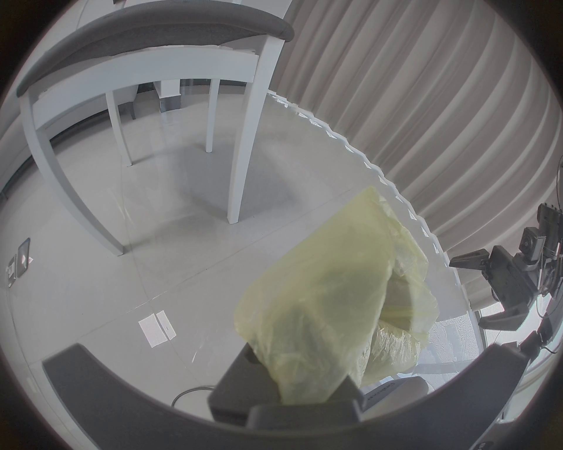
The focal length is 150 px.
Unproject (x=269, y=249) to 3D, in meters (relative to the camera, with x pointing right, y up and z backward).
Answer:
(-0.035, -0.067, -0.440)

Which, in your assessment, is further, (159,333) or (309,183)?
(309,183)

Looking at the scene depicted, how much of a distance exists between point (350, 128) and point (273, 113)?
683 mm

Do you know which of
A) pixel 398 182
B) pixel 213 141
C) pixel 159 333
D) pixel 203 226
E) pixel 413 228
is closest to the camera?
pixel 159 333

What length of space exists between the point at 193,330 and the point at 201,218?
11.73 inches

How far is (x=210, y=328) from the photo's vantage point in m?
0.282

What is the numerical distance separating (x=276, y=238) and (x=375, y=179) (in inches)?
39.46

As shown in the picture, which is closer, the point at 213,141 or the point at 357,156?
the point at 213,141

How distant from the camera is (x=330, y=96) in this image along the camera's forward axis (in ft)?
3.517

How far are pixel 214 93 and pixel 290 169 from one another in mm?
445

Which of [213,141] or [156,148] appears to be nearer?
[156,148]

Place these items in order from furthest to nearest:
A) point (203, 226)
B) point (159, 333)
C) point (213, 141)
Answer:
point (213, 141) → point (203, 226) → point (159, 333)

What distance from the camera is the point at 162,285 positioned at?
290 millimetres

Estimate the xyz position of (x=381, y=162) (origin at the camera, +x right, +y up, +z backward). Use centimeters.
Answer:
(84.3, 54.1, -107.7)

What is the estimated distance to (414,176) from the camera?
88.6cm

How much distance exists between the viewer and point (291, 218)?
0.526 m

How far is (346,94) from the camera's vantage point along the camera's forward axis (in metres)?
0.990

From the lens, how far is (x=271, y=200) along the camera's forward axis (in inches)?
21.33

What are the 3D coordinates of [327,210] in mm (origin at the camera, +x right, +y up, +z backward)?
(192, 65, -616)

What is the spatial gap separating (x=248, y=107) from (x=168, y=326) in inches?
17.89

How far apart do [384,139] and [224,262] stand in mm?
1369

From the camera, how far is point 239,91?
4.083 feet

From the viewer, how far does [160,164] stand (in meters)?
0.466
